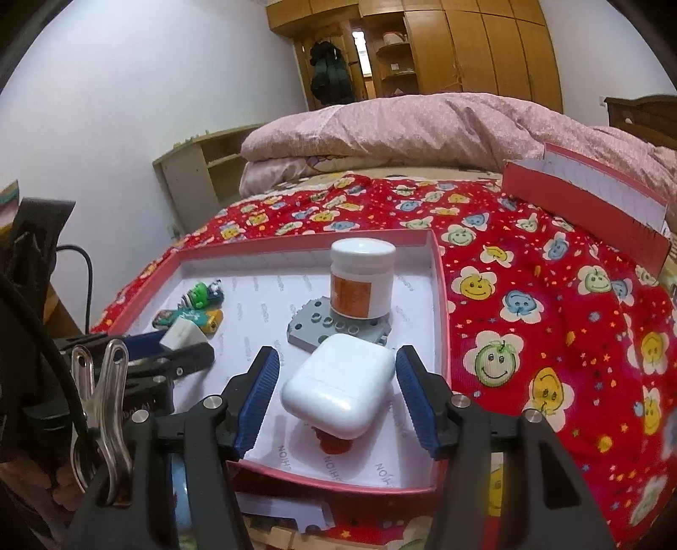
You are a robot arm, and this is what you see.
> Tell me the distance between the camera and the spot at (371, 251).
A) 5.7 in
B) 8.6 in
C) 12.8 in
A)
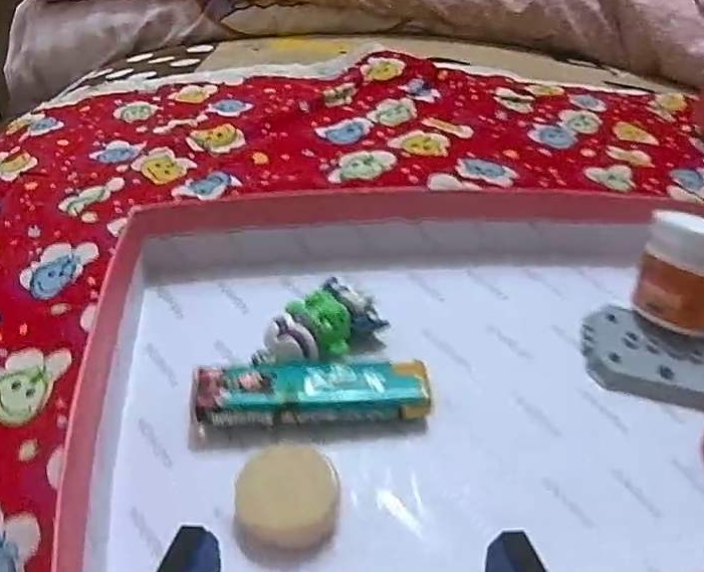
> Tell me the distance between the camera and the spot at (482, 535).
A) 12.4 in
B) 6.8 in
B)
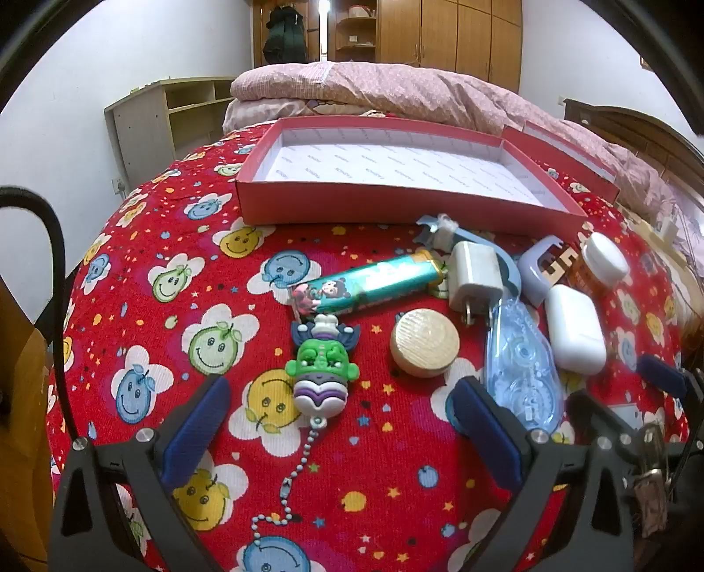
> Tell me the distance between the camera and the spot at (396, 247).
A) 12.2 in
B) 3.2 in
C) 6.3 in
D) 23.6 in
C)
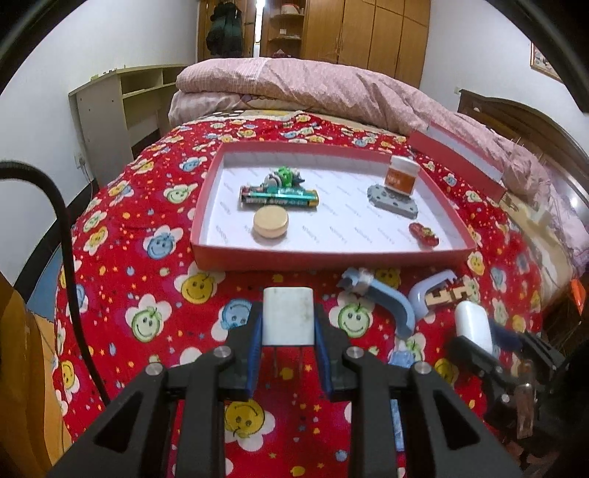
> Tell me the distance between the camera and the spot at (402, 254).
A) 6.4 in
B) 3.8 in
A)
